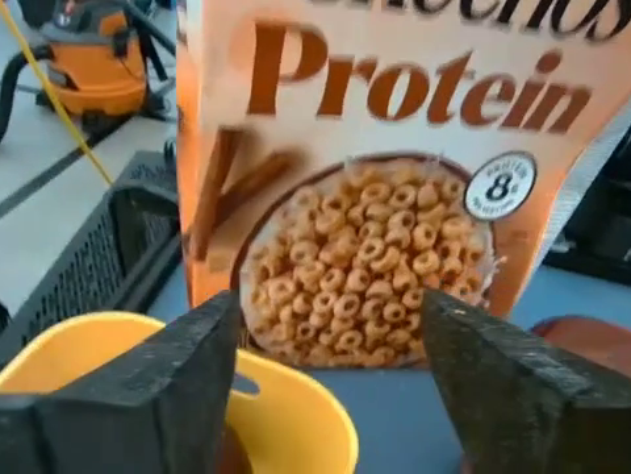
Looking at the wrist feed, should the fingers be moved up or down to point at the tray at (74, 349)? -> Down
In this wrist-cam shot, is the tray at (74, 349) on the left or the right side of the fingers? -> Left
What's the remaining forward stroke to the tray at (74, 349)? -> 65 mm
